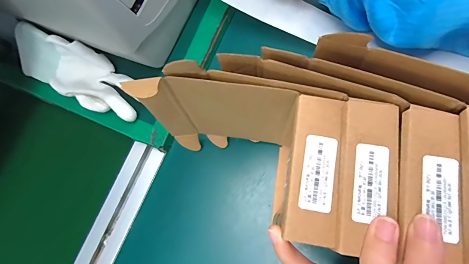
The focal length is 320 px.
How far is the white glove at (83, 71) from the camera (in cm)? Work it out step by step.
Opposite edges: (17, 48), (135, 111)
Physical size ≈ 14.1 cm
Apparent size = √((135 − 17)² + (111 − 48)²) = 134 px
Distance from the camera = focal length × physical size / apparent size = 320 × 14.1 / 134 = 33.7 cm
